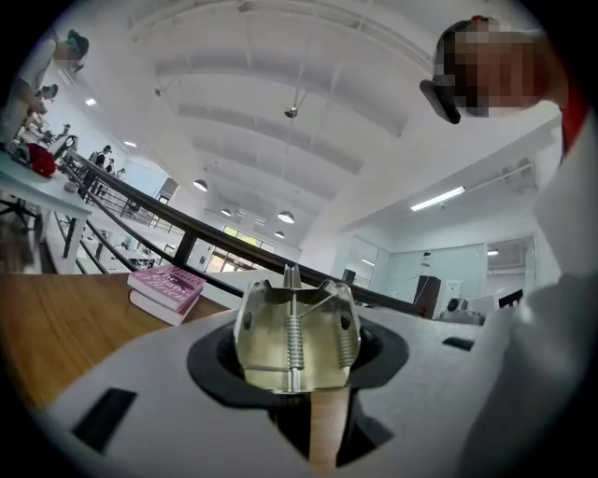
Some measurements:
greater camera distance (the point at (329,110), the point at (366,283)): The point at (366,283).
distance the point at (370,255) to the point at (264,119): 15.2 feet.
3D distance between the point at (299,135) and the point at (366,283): 14.2 feet.
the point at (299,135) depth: 9.4 feet.
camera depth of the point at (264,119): 8.8 feet.
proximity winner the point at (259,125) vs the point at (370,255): The point at (259,125).
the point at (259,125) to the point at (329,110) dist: 5.9 feet.
